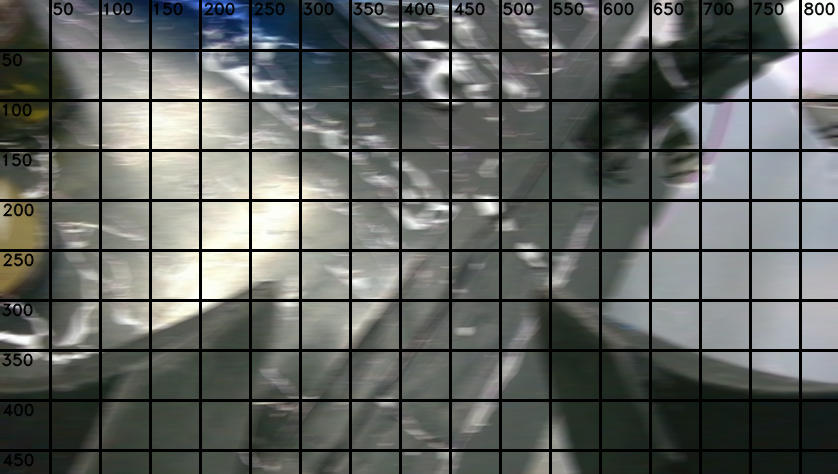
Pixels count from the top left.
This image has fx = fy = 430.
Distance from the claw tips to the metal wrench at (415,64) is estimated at 27.1 cm.
